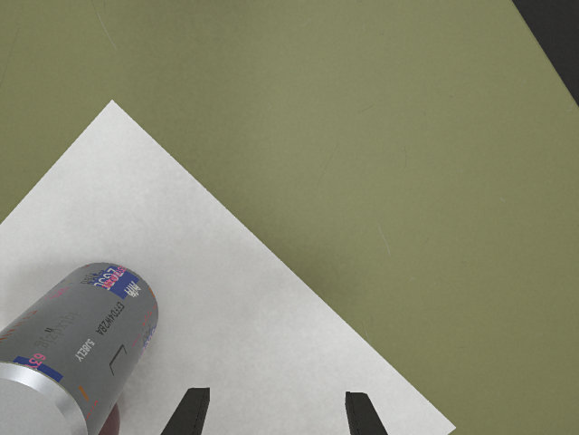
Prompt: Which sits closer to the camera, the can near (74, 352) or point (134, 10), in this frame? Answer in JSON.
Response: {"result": "can near (74, 352)"}

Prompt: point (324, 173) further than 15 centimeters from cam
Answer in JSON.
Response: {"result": true}

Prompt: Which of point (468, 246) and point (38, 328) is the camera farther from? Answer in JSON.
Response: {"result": "point (468, 246)"}

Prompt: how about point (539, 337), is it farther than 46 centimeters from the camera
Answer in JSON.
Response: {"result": false}

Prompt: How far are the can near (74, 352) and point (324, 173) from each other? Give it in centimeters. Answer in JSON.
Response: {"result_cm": 16.5}

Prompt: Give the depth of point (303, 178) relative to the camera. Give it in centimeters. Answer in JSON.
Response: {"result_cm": 28.7}

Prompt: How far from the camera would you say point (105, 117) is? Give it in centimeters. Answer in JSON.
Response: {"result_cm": 27.7}

